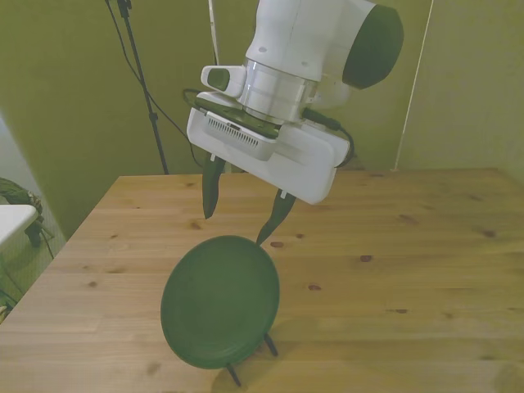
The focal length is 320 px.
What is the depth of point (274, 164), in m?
0.370
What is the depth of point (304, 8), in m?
0.293
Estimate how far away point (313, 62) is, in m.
0.324
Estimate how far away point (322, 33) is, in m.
0.308
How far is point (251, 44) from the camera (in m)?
0.335
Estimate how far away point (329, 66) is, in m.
0.398
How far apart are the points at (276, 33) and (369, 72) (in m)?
0.138
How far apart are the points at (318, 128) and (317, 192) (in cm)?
7.1
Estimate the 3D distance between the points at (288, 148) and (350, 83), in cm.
13.7
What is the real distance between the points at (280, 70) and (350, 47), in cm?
11.4
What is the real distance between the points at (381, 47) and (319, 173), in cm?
16.5
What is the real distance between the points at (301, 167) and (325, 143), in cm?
3.8
